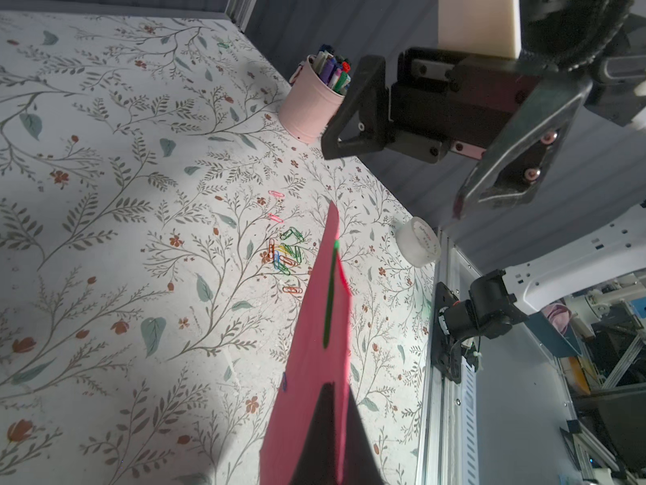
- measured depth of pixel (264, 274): 356 mm
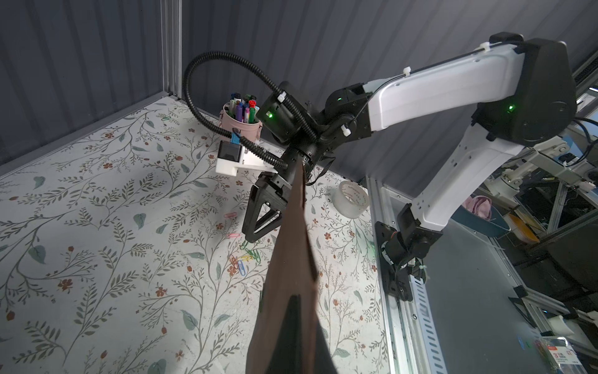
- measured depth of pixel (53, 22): 359 mm
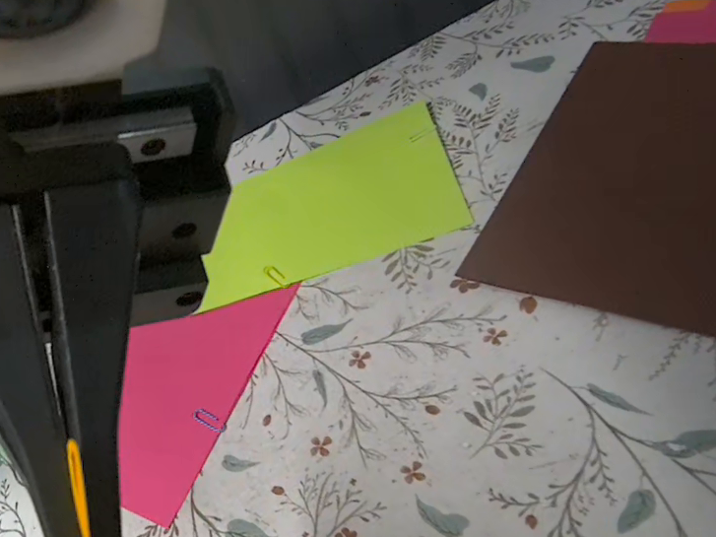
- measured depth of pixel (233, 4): 666 mm
